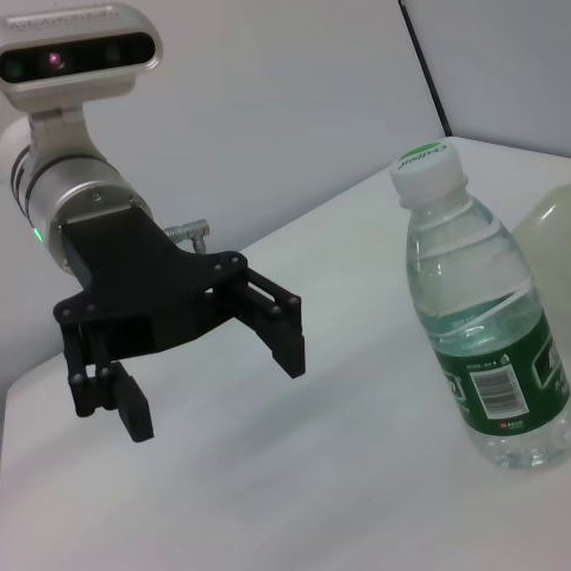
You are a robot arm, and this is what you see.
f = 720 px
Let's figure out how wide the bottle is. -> around 0.056 meters
